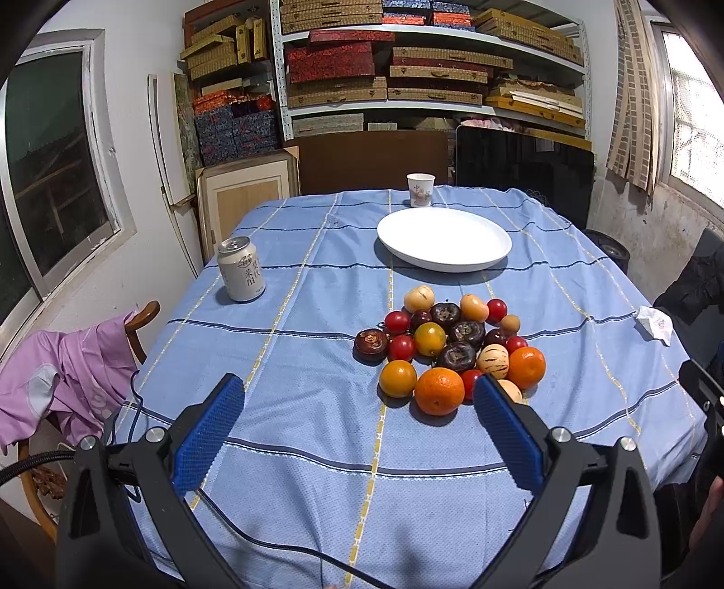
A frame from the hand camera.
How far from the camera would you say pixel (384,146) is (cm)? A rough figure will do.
Somewhere near 133 cm.
